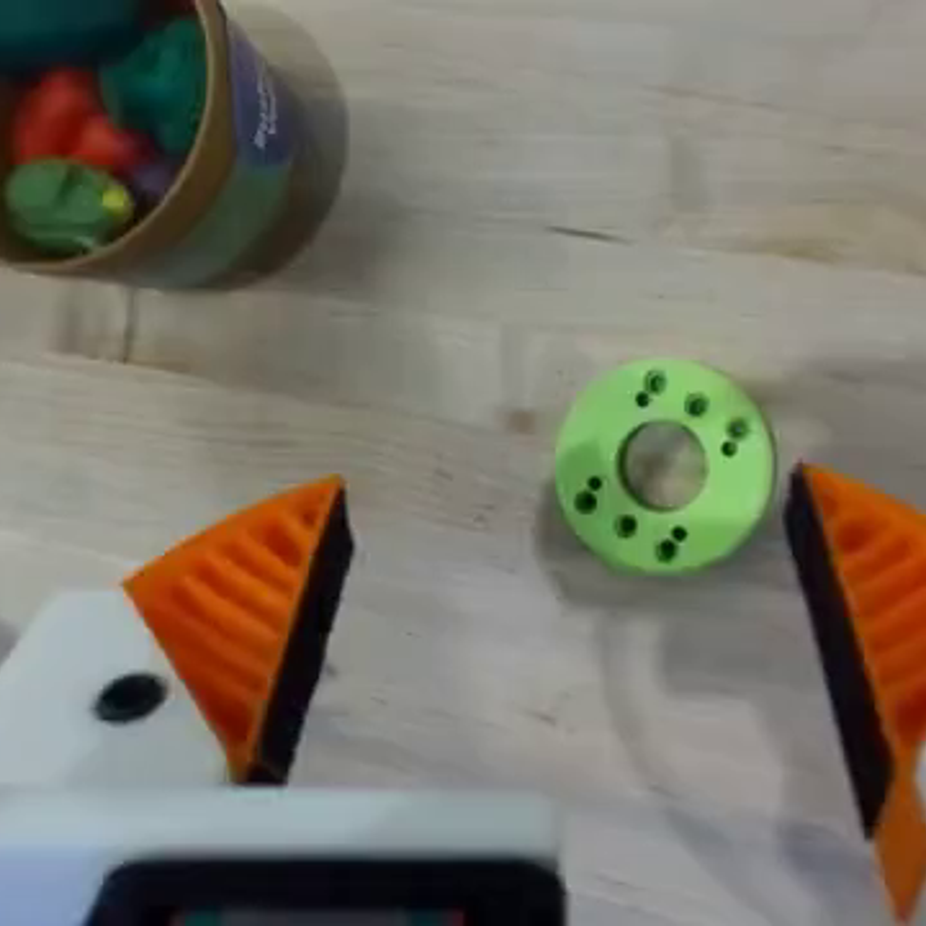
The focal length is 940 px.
I'd like to know the width of the lime-green disc at pixel (657, 541). (Unit: millimeters) Answer in a sentence. -> I'd say 88 millimeters.
Please report the distance between the lens and the lime-green disc at pixel (657, 541). (Unit: millimeters) Answer in a sentence. -> I'd say 383 millimeters.
